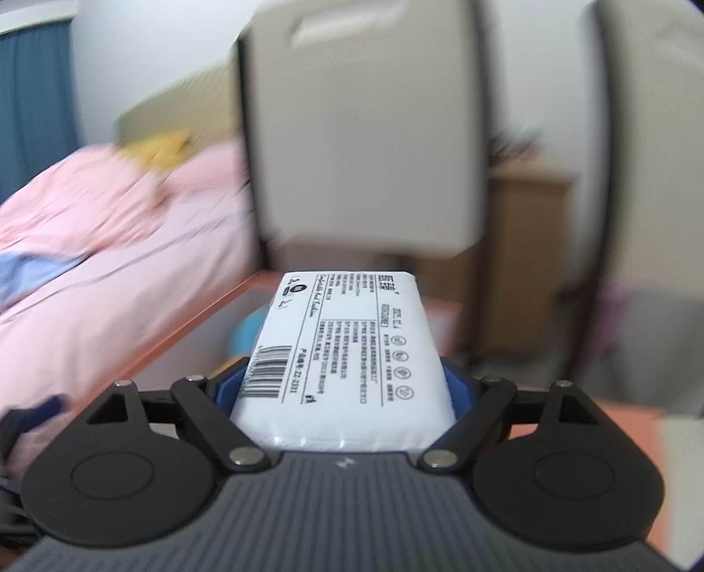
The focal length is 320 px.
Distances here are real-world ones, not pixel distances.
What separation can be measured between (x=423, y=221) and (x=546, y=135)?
90.0cm

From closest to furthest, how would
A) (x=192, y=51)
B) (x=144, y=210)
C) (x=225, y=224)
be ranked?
(x=225, y=224) → (x=144, y=210) → (x=192, y=51)

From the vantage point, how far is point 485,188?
0.973 ft

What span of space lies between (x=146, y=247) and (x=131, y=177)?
46.9cm

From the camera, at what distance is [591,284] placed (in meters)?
0.272

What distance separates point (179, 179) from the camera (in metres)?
0.945

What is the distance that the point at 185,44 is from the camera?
1196 mm

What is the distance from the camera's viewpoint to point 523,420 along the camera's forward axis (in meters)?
0.078

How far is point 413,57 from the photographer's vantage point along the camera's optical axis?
273 mm

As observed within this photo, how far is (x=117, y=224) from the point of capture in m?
0.622

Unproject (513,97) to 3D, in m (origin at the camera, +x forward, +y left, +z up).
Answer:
(0.858, -0.567, 0.616)

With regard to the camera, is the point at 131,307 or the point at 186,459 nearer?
the point at 186,459

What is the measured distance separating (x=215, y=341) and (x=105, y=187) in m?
0.683

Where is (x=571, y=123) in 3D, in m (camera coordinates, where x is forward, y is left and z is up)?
(0.804, -0.765, 0.534)

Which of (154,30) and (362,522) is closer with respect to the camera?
(362,522)

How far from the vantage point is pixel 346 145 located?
0.351 m

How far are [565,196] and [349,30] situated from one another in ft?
1.961
